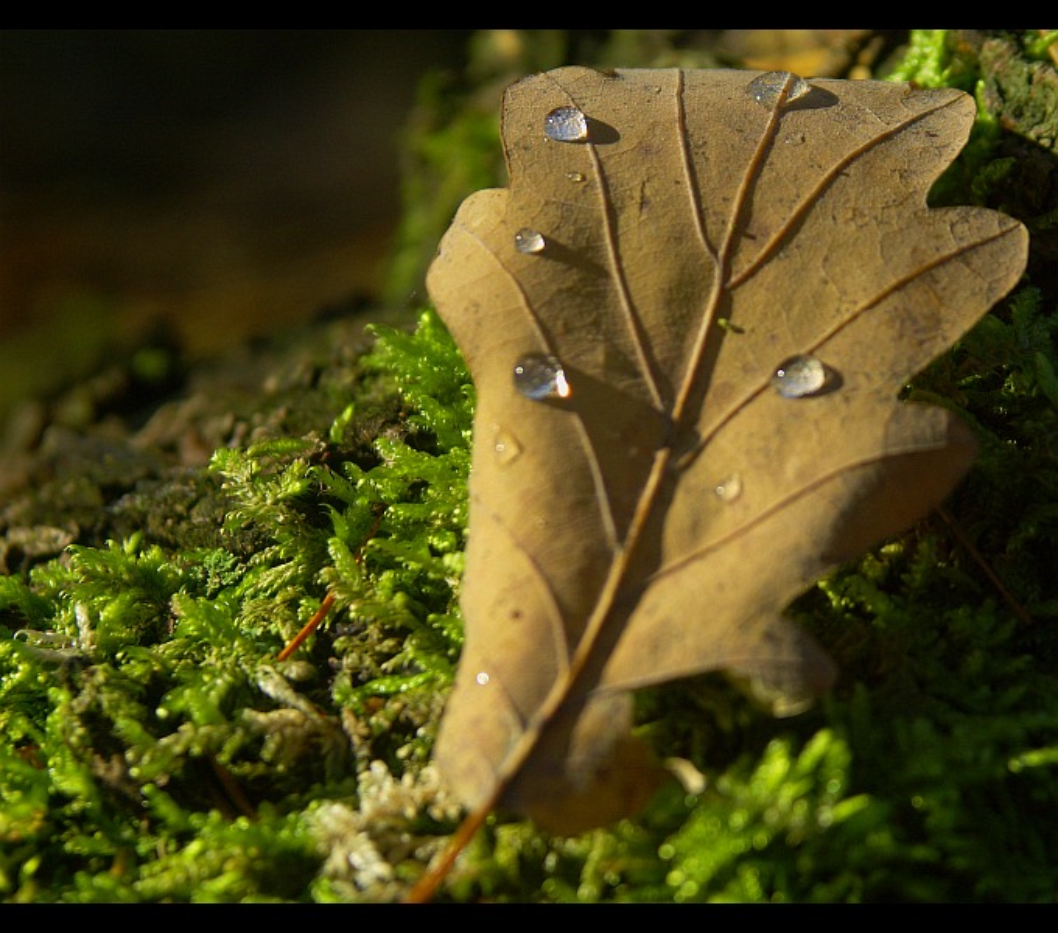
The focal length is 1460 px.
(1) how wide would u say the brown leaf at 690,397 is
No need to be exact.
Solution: 44 mm.
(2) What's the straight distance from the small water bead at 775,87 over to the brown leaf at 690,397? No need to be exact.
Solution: 36 mm.
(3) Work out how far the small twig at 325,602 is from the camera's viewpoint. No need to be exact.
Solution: 125 mm.
